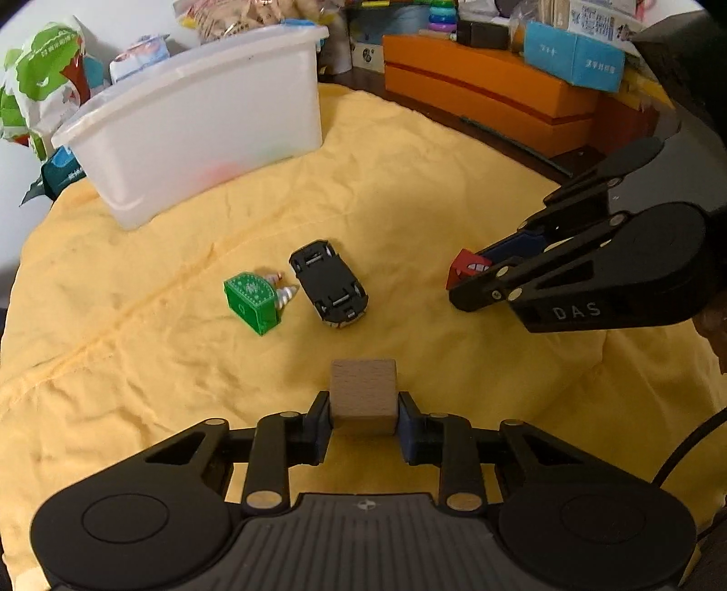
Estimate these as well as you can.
distance from camera to pixel (124, 328)? Use centimeters. Use a full sentence. As far as I can tell, pixel (124, 328) is 19.5 cm from the camera.
What distance separates pixel (646, 376) from the camera? Use centimeters. Use a full sentence. Seen from the camera, pixel (646, 376) lies at a depth of 14.7 cm.
Estimate depth: pixel (141, 355). Use centimeters. Use a full sentence. Looking through the camera, pixel (141, 355) is about 18.2 cm away.
Pixel (141, 355) from pixel (216, 194), distance? Use centimeters. Use a full sentence. The distance separating pixel (141, 355) and pixel (216, 194) is roughly 17.0 cm.
checking depth order, pixel (394, 369) or pixel (129, 408) nearer the camera? Use a full sentence. Of pixel (394, 369) and pixel (129, 408), nearest the camera position is pixel (394, 369).
Which one is less deep in the scene, pixel (591, 317) or pixel (216, 194)? Use a full sentence. Between pixel (591, 317) and pixel (216, 194), the lens is nearest to pixel (591, 317).
